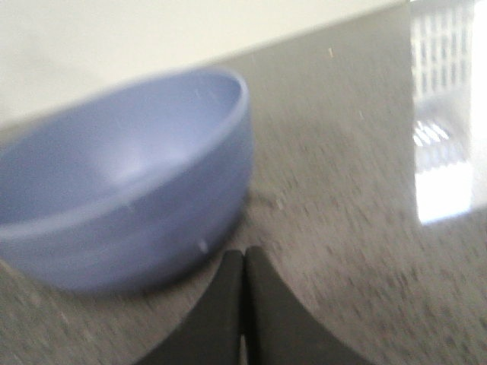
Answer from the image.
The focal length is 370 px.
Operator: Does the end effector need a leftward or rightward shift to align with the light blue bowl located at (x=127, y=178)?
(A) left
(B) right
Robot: A
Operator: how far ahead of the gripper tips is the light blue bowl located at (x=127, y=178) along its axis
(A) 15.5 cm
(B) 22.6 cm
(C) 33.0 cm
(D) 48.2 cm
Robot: A
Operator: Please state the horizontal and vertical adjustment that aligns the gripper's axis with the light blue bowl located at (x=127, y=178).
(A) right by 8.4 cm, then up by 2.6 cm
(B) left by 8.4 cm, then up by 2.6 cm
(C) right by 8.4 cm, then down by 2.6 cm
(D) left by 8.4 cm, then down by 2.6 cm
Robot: D
